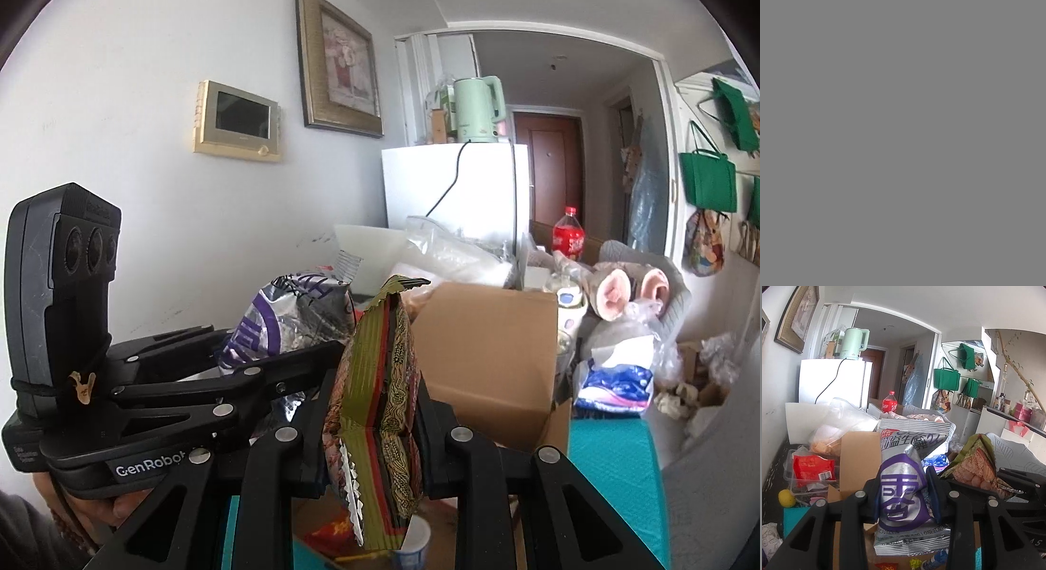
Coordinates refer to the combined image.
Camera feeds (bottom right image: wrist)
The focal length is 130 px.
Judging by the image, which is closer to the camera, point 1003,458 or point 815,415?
point 815,415

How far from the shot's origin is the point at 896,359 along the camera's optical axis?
117.16 inches

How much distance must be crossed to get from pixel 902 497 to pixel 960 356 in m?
2.442

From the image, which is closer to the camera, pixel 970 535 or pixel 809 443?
pixel 970 535

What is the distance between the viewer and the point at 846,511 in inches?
2.31

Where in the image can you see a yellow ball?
(787, 498)

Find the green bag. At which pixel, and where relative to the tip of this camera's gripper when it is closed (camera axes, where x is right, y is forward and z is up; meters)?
[974, 465], offset (0.071, -0.008, 0.003)

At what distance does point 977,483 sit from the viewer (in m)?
0.113

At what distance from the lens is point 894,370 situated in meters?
3.069

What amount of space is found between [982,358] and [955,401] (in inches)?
45.44

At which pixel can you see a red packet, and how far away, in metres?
(812, 472), 0.307 metres

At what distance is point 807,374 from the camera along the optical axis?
64.1cm

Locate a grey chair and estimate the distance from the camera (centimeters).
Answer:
[1013, 454], 48.9 centimeters

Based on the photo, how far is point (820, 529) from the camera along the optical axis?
0.042 m

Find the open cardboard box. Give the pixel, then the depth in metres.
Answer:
[859,458], 0.361 metres

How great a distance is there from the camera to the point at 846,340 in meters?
0.719

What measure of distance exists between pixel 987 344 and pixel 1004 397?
0.781 meters

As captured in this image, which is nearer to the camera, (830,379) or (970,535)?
(970,535)

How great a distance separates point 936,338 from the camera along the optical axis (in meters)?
1.662

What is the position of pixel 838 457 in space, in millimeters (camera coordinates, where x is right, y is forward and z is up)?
(-220, 406, -96)

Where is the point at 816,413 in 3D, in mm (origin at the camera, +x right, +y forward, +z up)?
(-281, 360, 49)

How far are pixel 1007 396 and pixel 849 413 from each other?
2.068 m

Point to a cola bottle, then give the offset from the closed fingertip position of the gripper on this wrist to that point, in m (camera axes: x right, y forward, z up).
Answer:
(889, 402), offset (-0.091, 0.667, 0.192)
